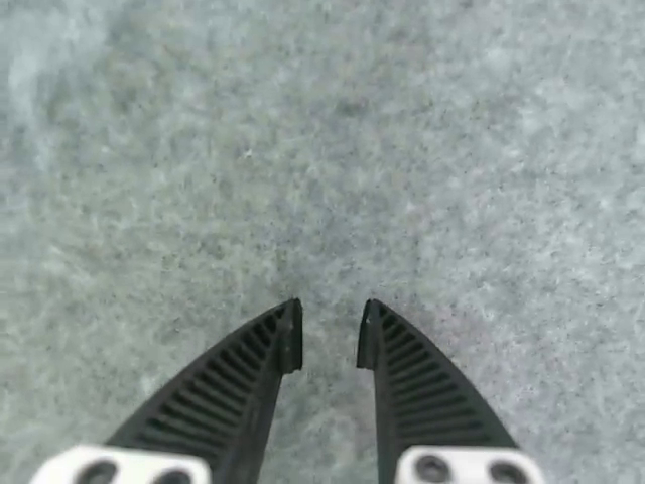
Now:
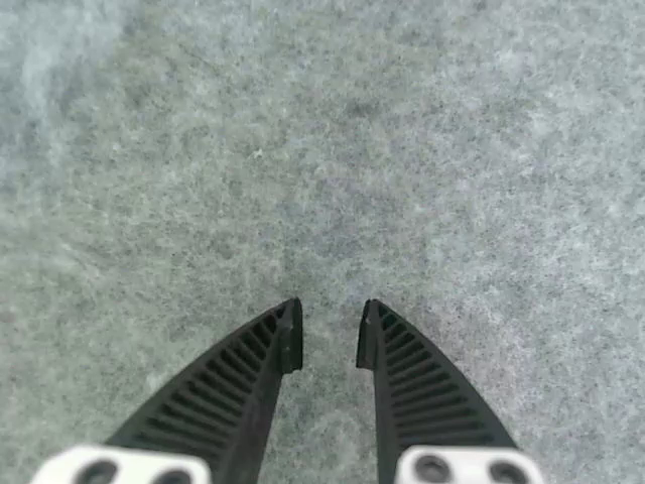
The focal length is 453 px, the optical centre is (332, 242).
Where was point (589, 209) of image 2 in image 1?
[581, 203]
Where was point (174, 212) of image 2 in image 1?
[164, 215]
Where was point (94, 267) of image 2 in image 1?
[84, 271]
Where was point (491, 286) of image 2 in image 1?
[484, 283]
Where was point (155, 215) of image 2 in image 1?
[145, 218]
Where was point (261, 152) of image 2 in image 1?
[251, 154]
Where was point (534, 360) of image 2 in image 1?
[530, 356]
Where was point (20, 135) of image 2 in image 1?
[8, 141]
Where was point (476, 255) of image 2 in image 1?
[468, 252]
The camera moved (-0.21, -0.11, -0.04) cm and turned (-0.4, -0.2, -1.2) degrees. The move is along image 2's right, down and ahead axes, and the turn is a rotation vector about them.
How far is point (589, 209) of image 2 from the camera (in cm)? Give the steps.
Match in image 1: (581, 203)
Lens distortion: small
Corrected for the turn = (581, 203) rotated by (0.4, 0.2, 1.2) degrees = (584, 205)
Parallax in x = 584 − 589 = -5 px, too small to triangulate
Estimated depth ≈ 15.3 cm
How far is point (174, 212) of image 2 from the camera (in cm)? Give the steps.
Match in image 1: (164, 215)
Lens distortion: small
Corrected for the turn = (164, 215) rotated by (0.4, 0.2, 1.2) degrees = (166, 208)
Parallax in x = 166 − 174 = -8 px, too small to triangulate
Estimated depth ≈ 13.2 cm
